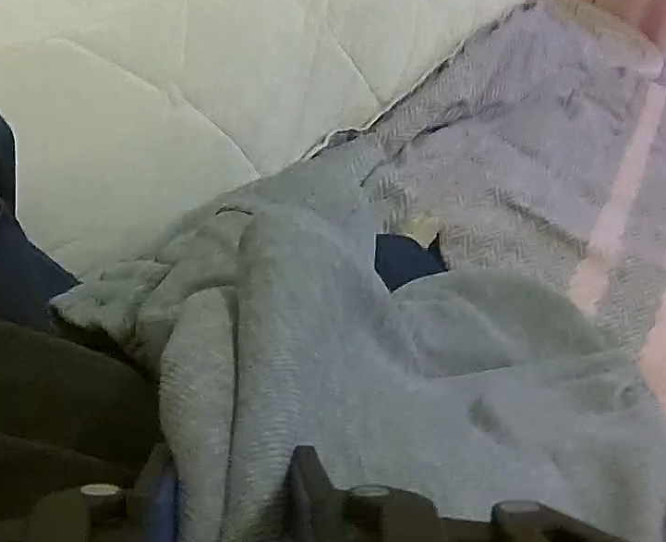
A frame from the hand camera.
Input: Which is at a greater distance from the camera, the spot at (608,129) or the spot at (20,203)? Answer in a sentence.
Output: As for the spot at (608,129) and the spot at (20,203), the farther away is the spot at (608,129).
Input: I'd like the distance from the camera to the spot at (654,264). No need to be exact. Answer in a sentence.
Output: The distance from the camera to the spot at (654,264) is 0.69 m.
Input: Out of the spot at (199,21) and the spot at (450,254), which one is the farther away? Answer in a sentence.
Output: Seen from the camera, of the spot at (199,21) and the spot at (450,254) the further one is the spot at (450,254).
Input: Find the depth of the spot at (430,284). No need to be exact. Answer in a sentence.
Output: Looking through the camera, the spot at (430,284) is about 0.44 m away.
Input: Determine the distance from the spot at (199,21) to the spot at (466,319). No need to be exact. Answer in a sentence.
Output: The distance separating the spot at (199,21) and the spot at (466,319) is roughly 0.29 m.
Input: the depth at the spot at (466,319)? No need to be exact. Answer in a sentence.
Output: The distance from the camera to the spot at (466,319) is 0.41 m.
